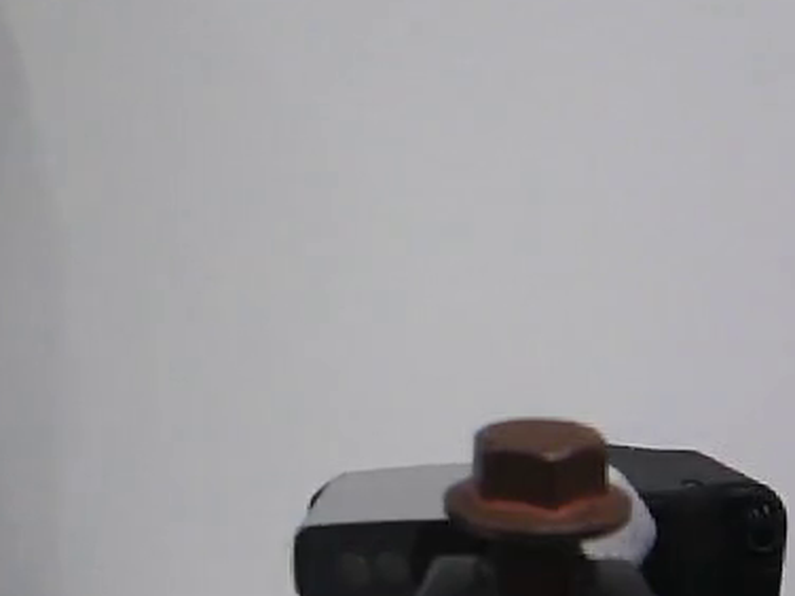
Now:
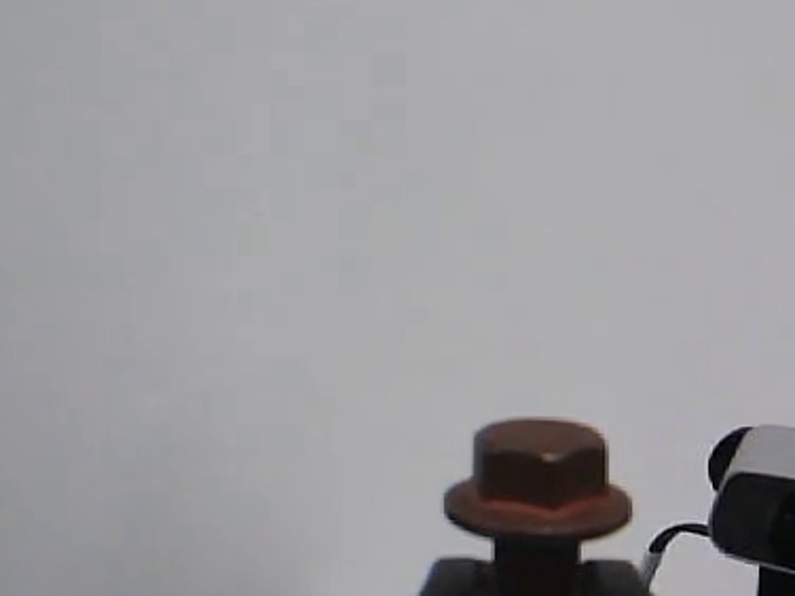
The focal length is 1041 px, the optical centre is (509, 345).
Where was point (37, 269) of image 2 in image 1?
out of view
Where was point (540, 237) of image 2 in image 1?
[349, 315]
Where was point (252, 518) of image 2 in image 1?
[31, 592]
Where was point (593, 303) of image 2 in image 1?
[397, 382]
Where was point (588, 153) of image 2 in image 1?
[400, 237]
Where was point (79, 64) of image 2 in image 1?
out of view
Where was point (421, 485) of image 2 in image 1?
[215, 560]
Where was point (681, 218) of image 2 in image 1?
[485, 306]
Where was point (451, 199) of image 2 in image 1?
[263, 272]
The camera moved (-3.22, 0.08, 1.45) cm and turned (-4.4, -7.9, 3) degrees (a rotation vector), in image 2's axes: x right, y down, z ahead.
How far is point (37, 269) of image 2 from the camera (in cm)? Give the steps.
Match in image 1: out of view, so can't triangulate
Depth by eye ≈ 83.8 cm
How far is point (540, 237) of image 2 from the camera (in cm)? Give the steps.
Match in image 1: (349, 315)
Lens distortion: small
Without the rotation = (349, 315) rotated by (4.4, 7.9, -3) degrees = (490, 240)
Parallax in x = 490 - 540 = -50 px
Pixels from centre = 490 - 509 = -19 px
Depth = (focal length · move right - pixels from centre · move ahead) / parallax = (1041 · (-3.22) - (-19) · 1.45) / (-50) = (-3352.02 - (-27.55)) / (-50) = -3324.47 / (-50) = 66.5 cm
